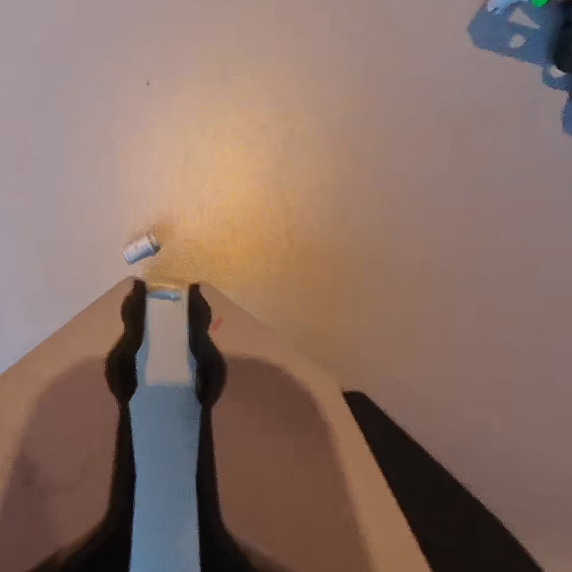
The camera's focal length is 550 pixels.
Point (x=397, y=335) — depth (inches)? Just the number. 6.4
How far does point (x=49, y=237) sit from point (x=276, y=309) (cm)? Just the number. 6.7
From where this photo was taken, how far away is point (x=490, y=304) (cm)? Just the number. 16.6
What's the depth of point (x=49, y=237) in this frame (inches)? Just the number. 5.8
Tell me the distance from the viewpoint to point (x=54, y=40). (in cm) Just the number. 15.0
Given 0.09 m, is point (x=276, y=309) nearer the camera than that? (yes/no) no
